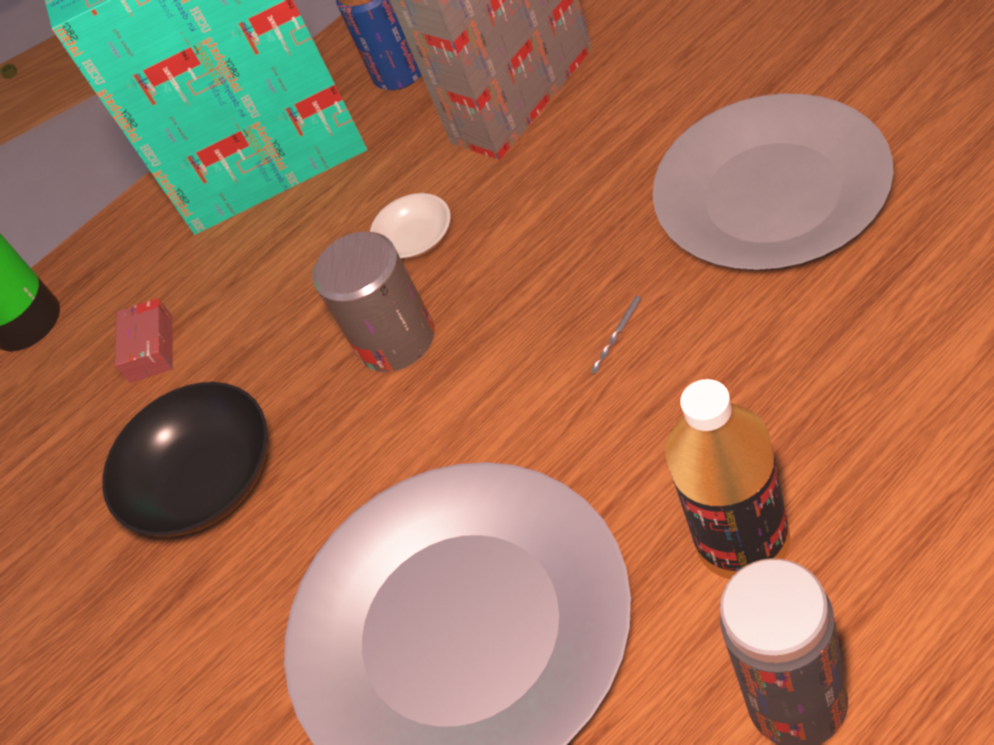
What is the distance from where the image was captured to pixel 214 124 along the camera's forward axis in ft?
4.053

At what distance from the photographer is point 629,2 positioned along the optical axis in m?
1.343

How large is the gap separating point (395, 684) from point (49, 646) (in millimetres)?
315

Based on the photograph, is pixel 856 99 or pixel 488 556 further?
pixel 856 99

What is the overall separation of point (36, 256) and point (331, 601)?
6.105ft

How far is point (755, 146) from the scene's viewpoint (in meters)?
1.172

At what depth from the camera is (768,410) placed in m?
1.013

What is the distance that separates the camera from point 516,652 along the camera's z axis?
3.112ft

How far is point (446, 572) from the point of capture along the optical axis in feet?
3.295

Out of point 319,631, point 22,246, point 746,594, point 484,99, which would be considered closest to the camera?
point 746,594

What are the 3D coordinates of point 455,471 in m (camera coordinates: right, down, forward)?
(-0.033, 0.079, 1.038)

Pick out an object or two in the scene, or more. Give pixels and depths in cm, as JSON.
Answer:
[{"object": "bowl", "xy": [413, 223], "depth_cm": 123.6}, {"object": "plate", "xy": [460, 614], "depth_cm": 98.0}]

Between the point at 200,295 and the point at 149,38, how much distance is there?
0.250 m

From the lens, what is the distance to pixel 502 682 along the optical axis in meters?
0.938

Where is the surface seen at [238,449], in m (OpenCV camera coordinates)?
(-0.225, 0.067, 1.134)

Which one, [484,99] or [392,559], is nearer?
[392,559]

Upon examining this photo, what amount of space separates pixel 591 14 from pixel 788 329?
46.8 cm

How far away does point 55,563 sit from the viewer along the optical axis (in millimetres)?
1122
